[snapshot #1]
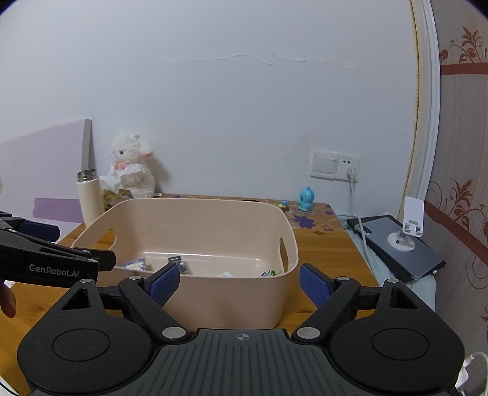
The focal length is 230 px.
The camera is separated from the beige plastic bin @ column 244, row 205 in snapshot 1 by 394 millimetres.
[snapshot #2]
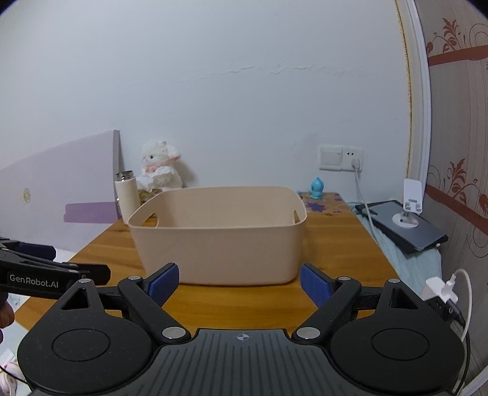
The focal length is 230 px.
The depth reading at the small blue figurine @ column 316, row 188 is 724 millimetres.
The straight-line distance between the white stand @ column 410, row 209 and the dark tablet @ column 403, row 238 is 87 millimetres.
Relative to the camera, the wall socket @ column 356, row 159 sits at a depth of 750 millimetres.
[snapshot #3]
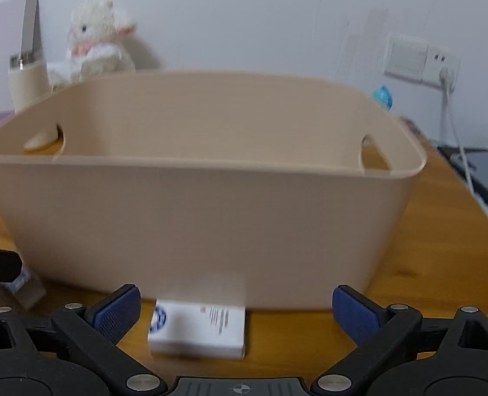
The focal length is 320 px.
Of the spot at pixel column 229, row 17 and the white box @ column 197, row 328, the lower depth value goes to the white box @ column 197, row 328.
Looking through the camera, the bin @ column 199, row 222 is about 154 millimetres away.
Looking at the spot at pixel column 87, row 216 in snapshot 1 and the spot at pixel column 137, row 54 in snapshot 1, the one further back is the spot at pixel column 137, row 54 in snapshot 1.
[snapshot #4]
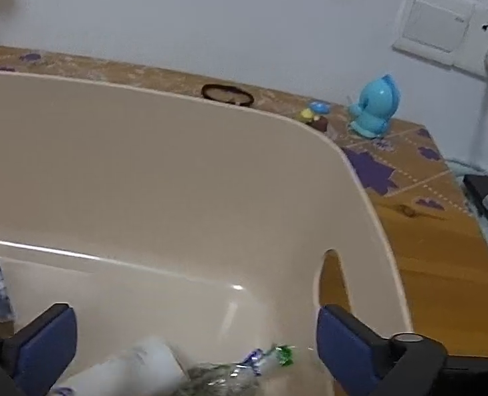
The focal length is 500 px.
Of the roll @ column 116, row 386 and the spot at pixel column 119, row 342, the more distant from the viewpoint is the spot at pixel column 119, row 342.
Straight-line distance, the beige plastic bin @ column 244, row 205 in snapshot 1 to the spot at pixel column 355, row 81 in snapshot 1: 554 millimetres.
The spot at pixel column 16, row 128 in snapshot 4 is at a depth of 254 millimetres.
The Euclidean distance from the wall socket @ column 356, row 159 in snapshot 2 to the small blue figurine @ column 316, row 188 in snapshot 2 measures 206 millimetres.
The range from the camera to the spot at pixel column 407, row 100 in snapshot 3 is 604 millimetres.
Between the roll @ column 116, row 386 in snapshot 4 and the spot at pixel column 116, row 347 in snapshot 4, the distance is 53 millimetres.
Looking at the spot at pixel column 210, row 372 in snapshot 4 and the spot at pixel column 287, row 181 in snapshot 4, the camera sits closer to the spot at pixel column 210, row 372 in snapshot 4.
